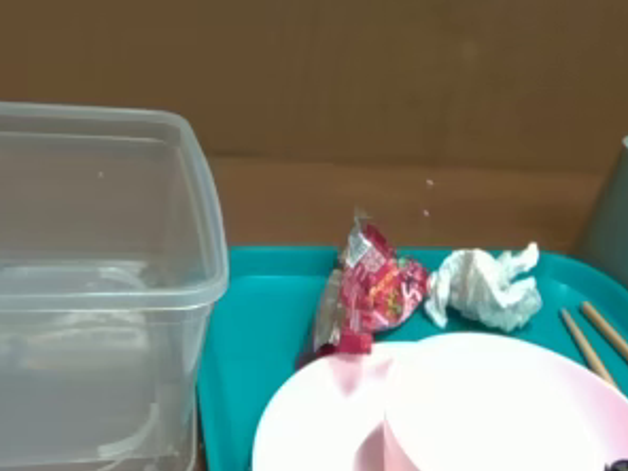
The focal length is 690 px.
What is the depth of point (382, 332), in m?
0.42
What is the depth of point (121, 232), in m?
0.42
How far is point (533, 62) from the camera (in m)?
0.64
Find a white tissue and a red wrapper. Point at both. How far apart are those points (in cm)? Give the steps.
White tissue: at (474, 285), depth ≈ 41.2 cm
Red wrapper: at (376, 285), depth ≈ 42.3 cm
Gap in the image plane ≈ 5.7 cm
Depth gap = 42.3 - 41.2 = 1.1 cm
Total distance = sqrt(gap in the image plane^2 + depth gap^2) = sqrt(5.7^2 + 1.1^2) = 5.8 cm
